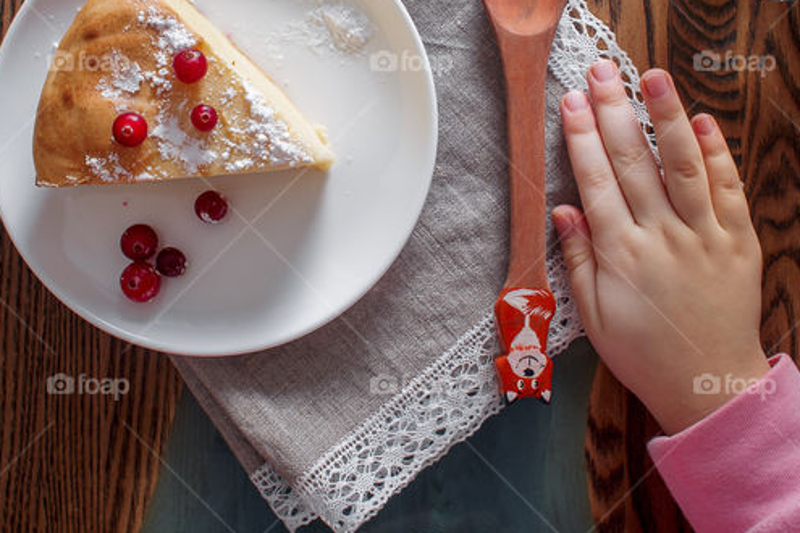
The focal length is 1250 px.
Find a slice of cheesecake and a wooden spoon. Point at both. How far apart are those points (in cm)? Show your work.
Slice of cheesecake: pixel (160, 97), depth ≈ 42.5 cm
Wooden spoon: pixel (526, 55), depth ≈ 45.0 cm
Gap across the image ≈ 12.8 cm
Depth gap = 45.0 − 42.5 = 2.5 cm
Distance = √(gap across the image² + depth gap²) = √(12.8² + 2.5²) = 13.0 cm
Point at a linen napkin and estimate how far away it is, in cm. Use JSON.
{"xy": [456, 247], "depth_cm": 45.5}
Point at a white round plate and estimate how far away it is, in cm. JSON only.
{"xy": [270, 212], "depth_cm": 44.9}
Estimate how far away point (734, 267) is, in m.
0.453
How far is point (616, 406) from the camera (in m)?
0.464
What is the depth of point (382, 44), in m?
0.449
